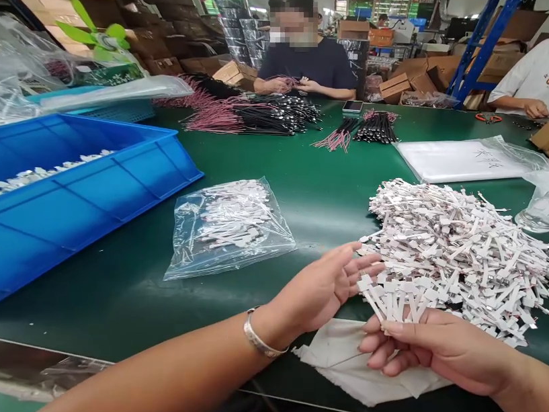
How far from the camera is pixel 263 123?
2.428 feet

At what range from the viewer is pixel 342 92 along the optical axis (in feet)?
3.153

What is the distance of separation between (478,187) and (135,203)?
0.727 metres

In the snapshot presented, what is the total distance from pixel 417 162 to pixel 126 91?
0.885 metres

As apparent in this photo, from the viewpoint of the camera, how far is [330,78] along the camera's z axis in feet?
3.309

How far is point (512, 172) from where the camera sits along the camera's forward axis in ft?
1.161

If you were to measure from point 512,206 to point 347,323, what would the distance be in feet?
1.513

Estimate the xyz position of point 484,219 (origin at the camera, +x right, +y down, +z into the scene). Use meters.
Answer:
(0.319, 0.027, 0.239)

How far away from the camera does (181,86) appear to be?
777 millimetres

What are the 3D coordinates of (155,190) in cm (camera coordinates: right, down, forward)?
(-21.3, -4.0, 50.3)

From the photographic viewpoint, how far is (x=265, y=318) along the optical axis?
20.0 centimetres

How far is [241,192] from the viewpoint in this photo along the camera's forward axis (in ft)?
1.548

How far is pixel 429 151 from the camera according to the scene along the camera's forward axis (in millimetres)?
490

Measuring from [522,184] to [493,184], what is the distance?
0.078 m

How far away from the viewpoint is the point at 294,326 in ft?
0.639

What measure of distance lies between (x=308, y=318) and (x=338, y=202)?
55.4 centimetres

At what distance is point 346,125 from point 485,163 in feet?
1.564

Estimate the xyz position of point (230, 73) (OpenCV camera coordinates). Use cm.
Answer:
(-41.1, -184.0, 249.4)
